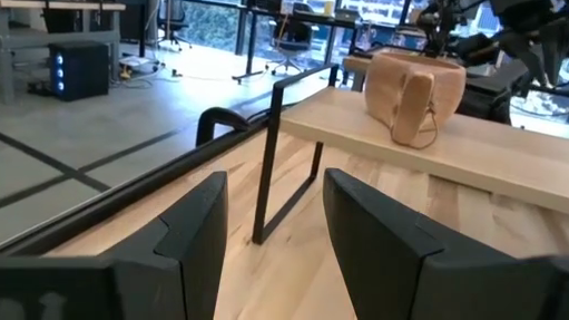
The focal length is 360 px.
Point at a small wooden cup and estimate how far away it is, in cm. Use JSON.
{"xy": [413, 87], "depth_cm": 29.3}
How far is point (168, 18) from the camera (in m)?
5.010
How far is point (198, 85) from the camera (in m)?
4.026
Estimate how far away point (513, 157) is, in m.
0.319
